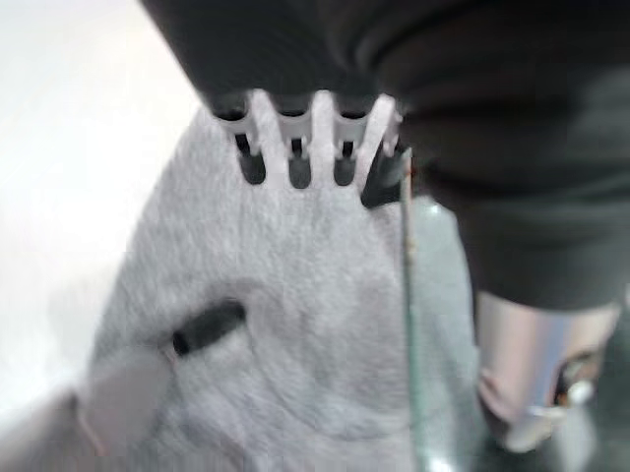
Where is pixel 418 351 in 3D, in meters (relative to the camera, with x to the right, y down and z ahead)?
(0.194, 0.207, 0.638)

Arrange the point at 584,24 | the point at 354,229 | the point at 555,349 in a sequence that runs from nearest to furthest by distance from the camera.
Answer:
1. the point at 584,24
2. the point at 555,349
3. the point at 354,229

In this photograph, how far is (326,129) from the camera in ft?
2.262

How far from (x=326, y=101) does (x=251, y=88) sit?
0.713m

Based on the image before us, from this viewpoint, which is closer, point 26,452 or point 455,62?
point 455,62

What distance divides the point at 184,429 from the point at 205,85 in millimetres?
601

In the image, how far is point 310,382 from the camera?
573 millimetres

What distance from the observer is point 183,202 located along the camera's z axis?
1.929 ft

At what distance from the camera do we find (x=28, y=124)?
55.2cm

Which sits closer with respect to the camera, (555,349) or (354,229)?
(555,349)

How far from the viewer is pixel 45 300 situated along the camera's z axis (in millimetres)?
507

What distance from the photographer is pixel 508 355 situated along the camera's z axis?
2.41 inches

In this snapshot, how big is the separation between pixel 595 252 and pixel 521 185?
64 millimetres

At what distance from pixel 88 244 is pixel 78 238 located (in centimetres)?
2.0

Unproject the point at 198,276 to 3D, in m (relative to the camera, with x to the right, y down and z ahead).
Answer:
(-0.238, 0.045, 0.566)

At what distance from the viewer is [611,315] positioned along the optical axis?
7.6 centimetres

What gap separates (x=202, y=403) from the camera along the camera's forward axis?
0.527m

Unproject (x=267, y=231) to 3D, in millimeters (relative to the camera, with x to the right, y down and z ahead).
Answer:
(-118, -43, 612)

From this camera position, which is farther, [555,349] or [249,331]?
[249,331]

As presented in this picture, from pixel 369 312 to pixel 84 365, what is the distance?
0.512m

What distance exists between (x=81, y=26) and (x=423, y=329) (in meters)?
0.951

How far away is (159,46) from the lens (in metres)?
0.642

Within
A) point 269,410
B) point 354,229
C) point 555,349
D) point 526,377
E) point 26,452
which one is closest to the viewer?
point 526,377
